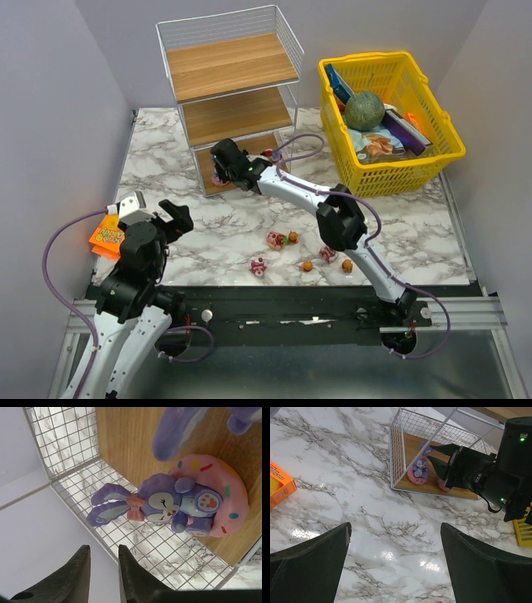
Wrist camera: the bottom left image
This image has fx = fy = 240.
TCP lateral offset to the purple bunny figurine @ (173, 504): Right: 4 cm
